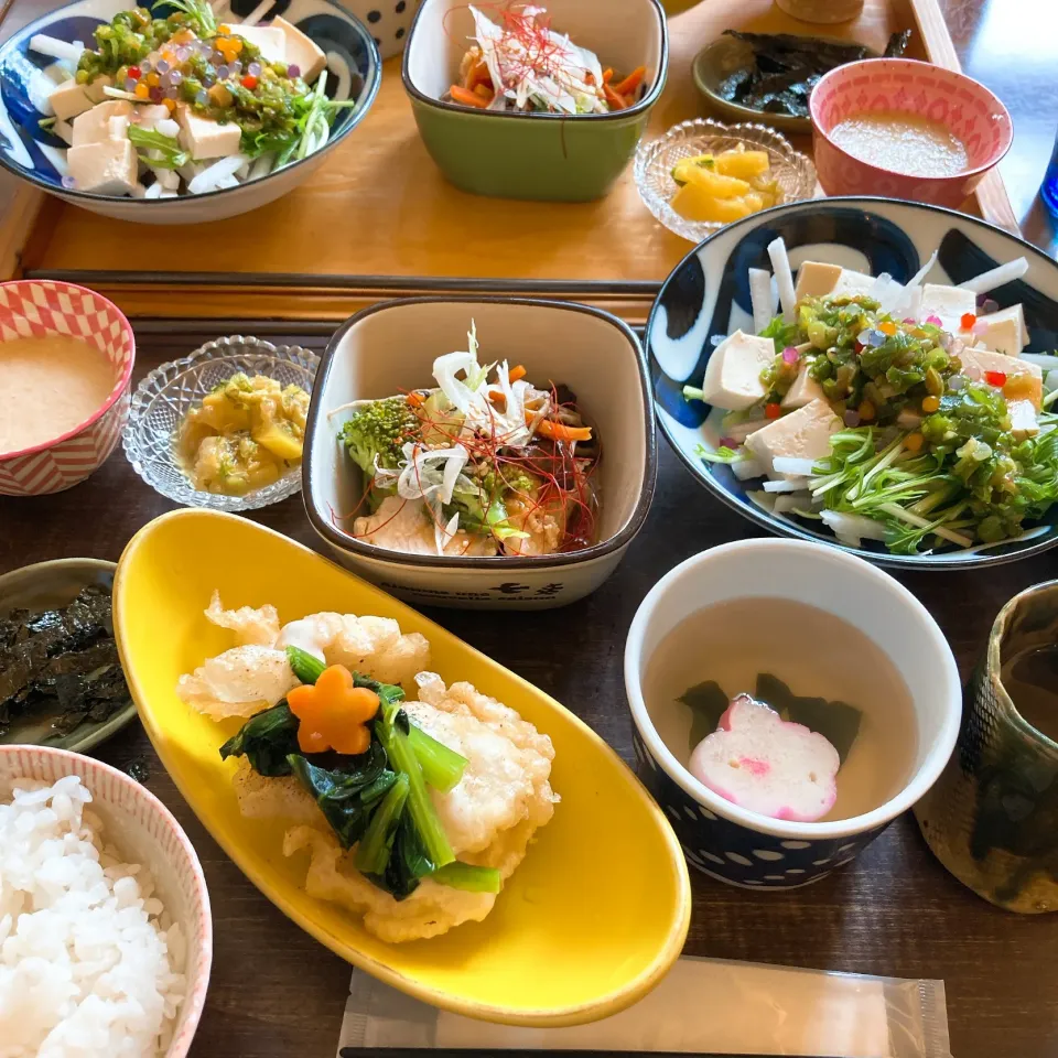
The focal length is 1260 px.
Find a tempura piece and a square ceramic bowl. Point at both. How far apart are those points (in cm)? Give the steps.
Tempura piece: pixel (462, 811), depth ≈ 35.4 cm
Square ceramic bowl: pixel (547, 357), depth ≈ 47.4 cm
Offset across the image ≈ 14.6 cm
Depth offset = 47.4 − 35.4 = 12.0 cm
Distance = √(offset across the image² + depth offset²) = √(14.6² + 12.0²) = 18.9 cm
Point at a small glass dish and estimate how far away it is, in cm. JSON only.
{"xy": [185, 393], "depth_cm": 49.5}
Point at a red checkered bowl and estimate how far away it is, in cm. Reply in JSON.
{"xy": [917, 100], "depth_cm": 58.3}
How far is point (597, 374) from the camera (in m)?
0.47
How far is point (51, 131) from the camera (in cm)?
57.2
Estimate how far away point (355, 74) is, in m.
0.60
